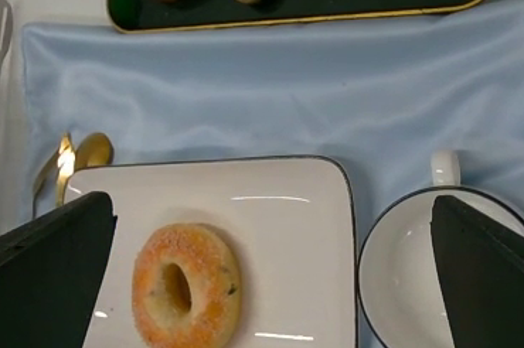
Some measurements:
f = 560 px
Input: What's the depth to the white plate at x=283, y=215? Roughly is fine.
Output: Approximately 15 inches.
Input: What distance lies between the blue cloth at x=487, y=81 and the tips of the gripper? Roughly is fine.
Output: Approximately 9 inches.
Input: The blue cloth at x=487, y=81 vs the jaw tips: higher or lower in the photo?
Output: Higher.
